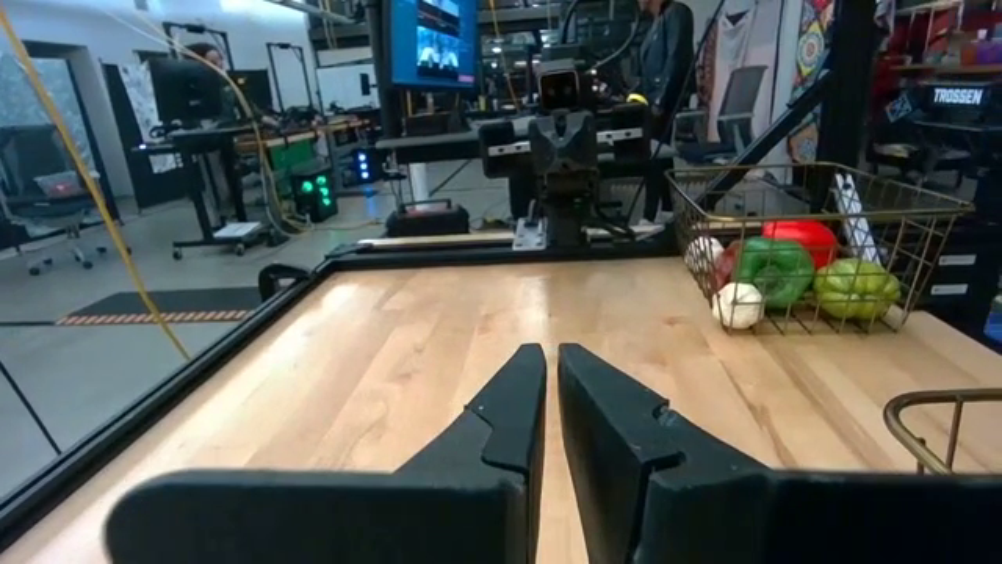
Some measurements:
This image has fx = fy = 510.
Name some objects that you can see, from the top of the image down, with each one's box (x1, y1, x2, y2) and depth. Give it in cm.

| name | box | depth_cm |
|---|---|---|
| computer monitor | [388, 0, 479, 91] | 147.6 |
| computer monitor | [149, 58, 222, 124] | 380.2 |
| office chair | [675, 66, 767, 164] | 367.7 |
| office chair | [0, 125, 96, 276] | 429.0 |
| standing desk | [133, 127, 268, 260] | 387.7 |
| wire basket | [669, 163, 972, 334] | 55.1 |
| red tomato | [762, 219, 838, 269] | 56.5 |
| green bell pepper | [733, 237, 814, 309] | 51.6 |
| white garlic bulb | [684, 237, 725, 274] | 63.3 |
| green bell pepper | [814, 258, 900, 320] | 48.6 |
| standing desk | [0, 258, 1002, 564] | 49.2 |
| white garlic bulb | [712, 282, 764, 329] | 50.0 |
| black floor mat | [56, 287, 261, 326] | 325.5 |

